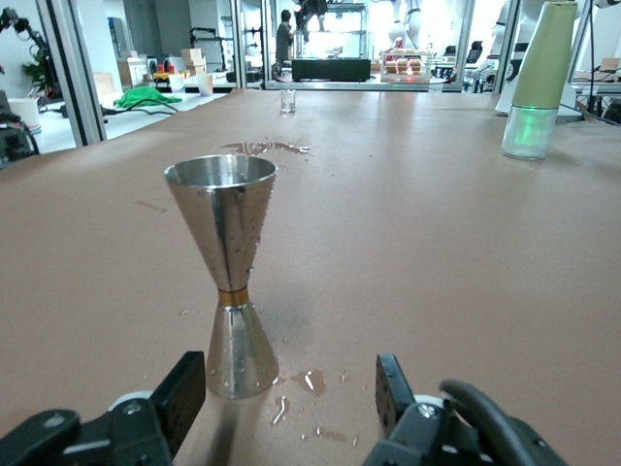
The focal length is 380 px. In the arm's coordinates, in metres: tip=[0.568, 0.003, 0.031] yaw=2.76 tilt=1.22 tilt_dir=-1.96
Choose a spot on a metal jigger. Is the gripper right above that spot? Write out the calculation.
Metal jigger: at (220, 191)
Spot straight below the gripper: (293, 433)
Gap right in the image ≈ -0.023 m
Gap up in the image ≈ 0.018 m
Image right, in the arm's axes = (cos(yaw), sin(yaw)) = (cos(2.76), sin(2.76)) = (-0.928, 0.372)
Image up, in the arm's axes = (-sin(yaw), cos(yaw)) = (-0.372, -0.928)
Move = gap right * image right + gap up * image up = -0.023 * (-0.928, 0.372) + 0.018 * (-0.372, -0.928) = (0.015, -0.025) m
New position = tip + move = (0.568, 0.003) + (0.015, -0.025) = (0.583, -0.022) m
Distance to move = sqrt(0.015^2 + (-0.025)^2) = 0.029 m
Lined up (within 0.02 m)? 0.029 >= 0.02, so no
